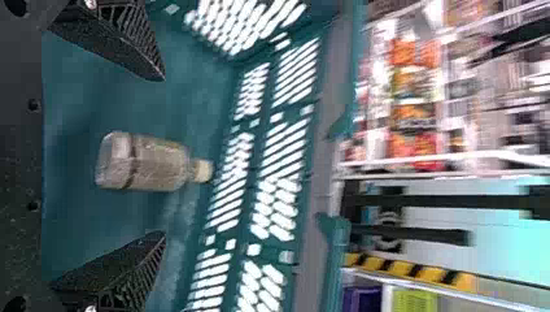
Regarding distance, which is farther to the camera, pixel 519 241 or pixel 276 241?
pixel 519 241

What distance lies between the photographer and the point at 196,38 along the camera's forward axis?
17.23 inches

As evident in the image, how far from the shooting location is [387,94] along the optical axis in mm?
1365

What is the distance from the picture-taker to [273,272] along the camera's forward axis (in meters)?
0.301

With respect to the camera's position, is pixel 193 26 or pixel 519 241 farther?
pixel 519 241

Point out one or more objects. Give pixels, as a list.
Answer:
- bottle [145, 164]

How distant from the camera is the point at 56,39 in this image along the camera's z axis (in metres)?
0.324

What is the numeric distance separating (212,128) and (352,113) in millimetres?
244

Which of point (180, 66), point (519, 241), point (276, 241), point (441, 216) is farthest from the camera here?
point (441, 216)

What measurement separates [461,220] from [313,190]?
70.92 inches

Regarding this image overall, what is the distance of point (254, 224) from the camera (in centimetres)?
34.4

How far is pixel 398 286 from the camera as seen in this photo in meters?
1.540

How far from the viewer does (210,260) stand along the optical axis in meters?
0.387

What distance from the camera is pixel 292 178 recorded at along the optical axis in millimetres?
321

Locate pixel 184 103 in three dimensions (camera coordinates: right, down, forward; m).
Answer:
(-0.144, -0.078, 0.428)

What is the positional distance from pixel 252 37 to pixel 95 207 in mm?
313

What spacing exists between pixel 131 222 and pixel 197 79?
231 mm

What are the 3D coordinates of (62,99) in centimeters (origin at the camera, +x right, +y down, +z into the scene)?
(-25.2, -6.4, 32.5)
